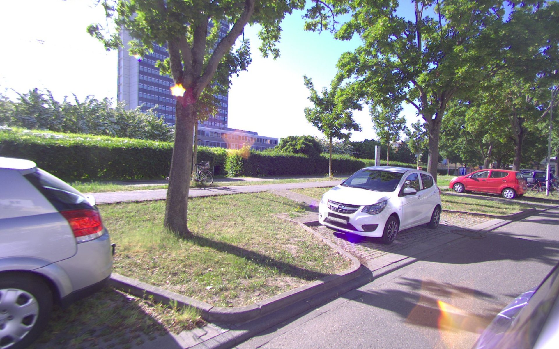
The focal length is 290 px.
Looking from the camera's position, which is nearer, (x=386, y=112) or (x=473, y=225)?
(x=473, y=225)

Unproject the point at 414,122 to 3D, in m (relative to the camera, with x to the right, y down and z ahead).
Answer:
(16.14, -5.42, 33.55)

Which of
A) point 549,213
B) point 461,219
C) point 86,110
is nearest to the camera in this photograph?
point 461,219

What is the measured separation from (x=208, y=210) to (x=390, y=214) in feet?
14.0

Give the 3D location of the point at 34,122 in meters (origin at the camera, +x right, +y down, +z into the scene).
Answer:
(-18.84, -3.68, 22.55)

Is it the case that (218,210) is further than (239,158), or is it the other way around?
(239,158)

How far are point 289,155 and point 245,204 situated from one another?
43.7 ft

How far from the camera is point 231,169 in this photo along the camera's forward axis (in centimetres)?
1936

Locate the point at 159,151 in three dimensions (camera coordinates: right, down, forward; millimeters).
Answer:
(-5584, -896, 13925)

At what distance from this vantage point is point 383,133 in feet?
86.6

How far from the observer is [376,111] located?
86.3 ft

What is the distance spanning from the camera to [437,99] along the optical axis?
12093 millimetres

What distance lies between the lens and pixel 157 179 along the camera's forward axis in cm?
1309

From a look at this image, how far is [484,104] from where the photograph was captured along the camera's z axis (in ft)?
57.0

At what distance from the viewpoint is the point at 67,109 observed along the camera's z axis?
2582 cm

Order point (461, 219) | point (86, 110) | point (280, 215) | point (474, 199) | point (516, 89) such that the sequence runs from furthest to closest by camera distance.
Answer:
point (86, 110)
point (516, 89)
point (474, 199)
point (461, 219)
point (280, 215)

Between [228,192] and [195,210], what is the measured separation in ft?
8.34

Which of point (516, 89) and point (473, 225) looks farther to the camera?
point (516, 89)

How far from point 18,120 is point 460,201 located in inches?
1183

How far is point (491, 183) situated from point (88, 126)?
30.9m

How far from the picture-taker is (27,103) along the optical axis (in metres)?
23.2

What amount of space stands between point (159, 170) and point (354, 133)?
39.7ft

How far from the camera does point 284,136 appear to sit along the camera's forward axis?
2616cm
